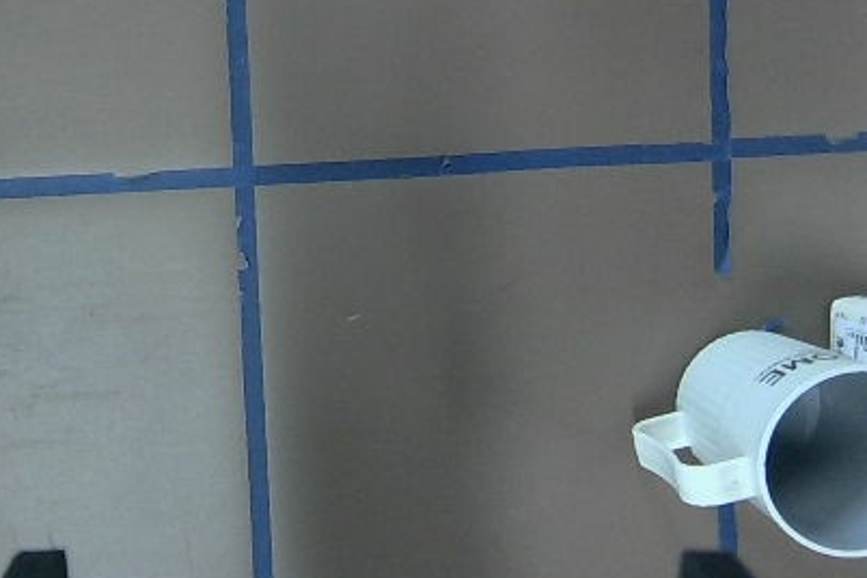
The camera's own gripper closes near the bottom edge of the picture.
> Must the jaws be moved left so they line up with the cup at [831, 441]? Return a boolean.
false
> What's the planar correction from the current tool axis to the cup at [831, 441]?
right: 0.26 m and down: 0.09 m
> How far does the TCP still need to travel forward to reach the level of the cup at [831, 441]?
around 0.33 m
